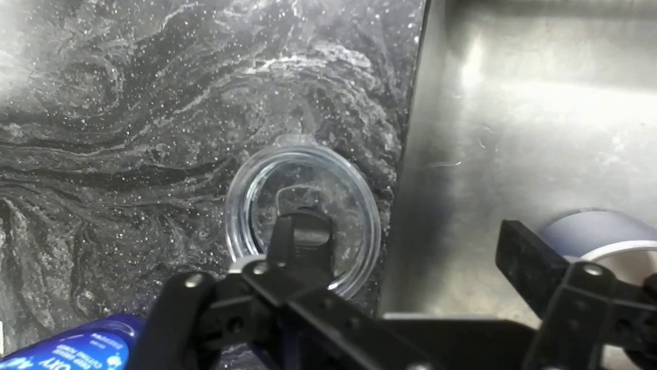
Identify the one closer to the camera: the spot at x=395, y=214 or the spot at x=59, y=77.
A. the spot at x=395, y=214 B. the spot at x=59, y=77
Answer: A
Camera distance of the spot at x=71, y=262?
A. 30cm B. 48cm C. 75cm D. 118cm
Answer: A
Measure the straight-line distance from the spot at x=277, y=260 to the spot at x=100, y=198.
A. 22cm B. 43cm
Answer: A
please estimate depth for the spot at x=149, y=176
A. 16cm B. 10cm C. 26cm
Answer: C
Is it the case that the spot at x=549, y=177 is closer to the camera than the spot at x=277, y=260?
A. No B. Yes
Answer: A
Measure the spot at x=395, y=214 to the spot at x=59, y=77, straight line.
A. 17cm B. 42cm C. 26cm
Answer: C
